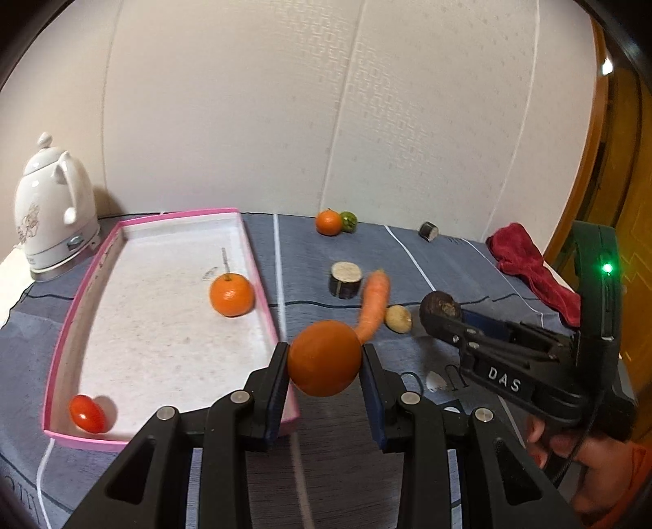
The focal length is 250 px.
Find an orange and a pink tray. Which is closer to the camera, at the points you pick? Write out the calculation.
Orange: at (324, 357), depth ≈ 9.9 cm
Pink tray: at (143, 342), depth ≈ 16.8 cm
Comparison: 9.9 < 16.8
Closer to the camera: orange
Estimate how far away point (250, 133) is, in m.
0.303
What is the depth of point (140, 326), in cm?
17.9
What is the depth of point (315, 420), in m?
0.155
